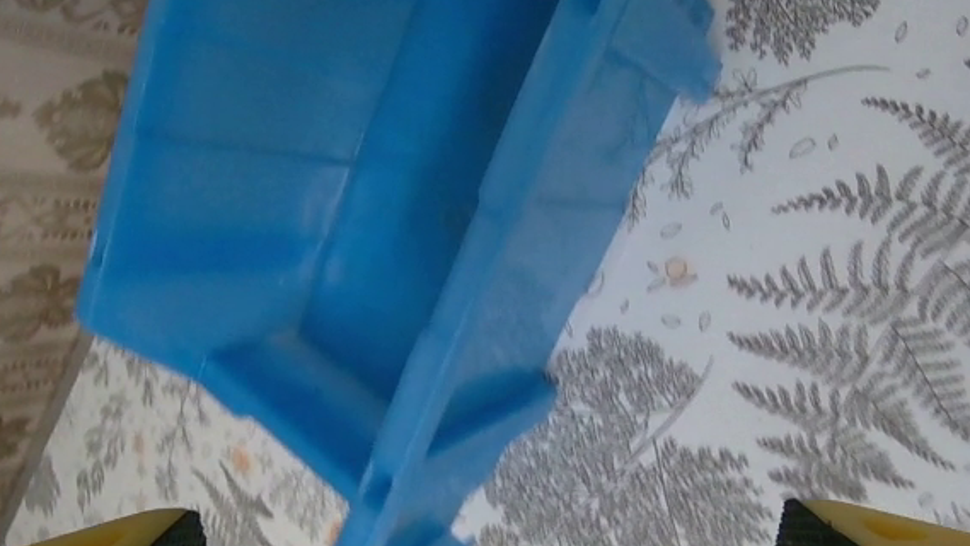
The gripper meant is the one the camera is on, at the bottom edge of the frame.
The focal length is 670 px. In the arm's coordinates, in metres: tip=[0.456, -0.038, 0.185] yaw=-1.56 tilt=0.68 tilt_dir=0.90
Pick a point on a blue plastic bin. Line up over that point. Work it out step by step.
Blue plastic bin: pixel (326, 180)
Spot straight below the gripper: (739, 363)
Error right in the image: about -0.173 m
Error up in the image: about 0.077 m
Image right, in the arm's axes = (cos(yaw), sin(yaw)) = (cos(-1.56), sin(-1.56)) = (0.011, -1.000)
Image up, in the arm's axes = (-sin(yaw), cos(yaw)) = (1.000, 0.011)
Move = error right * image right + error up * image up = -0.173 * (0.011, -1.000) + 0.077 * (1.000, 0.011) = (0.075, 0.174) m
Goal = tip + move = (0.456, -0.038) + (0.075, 0.174) = (0.531, 0.136) m
Distance to move = sqrt(0.075^2 + 0.174^2) = 0.189 m
Lined up before the move (within 0.02 m)? 0.189 >= 0.02, so no
